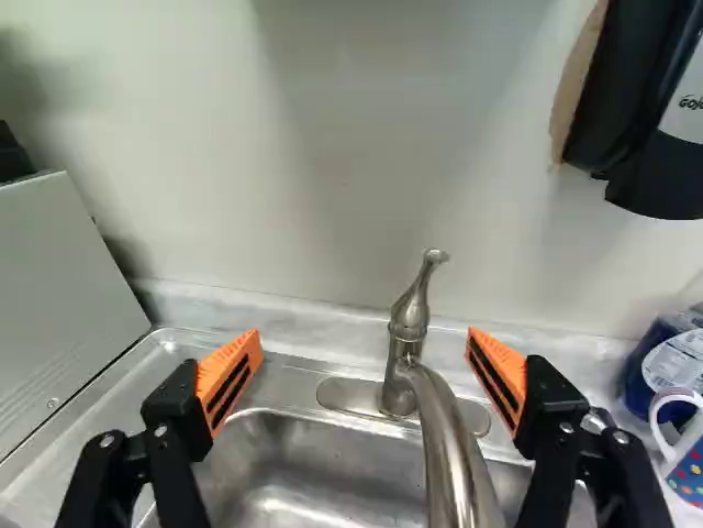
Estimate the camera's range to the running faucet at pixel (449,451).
approx. 16.4 centimetres
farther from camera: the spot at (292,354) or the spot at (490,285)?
the spot at (292,354)
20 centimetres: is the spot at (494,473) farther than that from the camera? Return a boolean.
true
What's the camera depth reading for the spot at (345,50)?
approx. 27.5 centimetres
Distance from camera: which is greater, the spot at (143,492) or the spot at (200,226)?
the spot at (200,226)
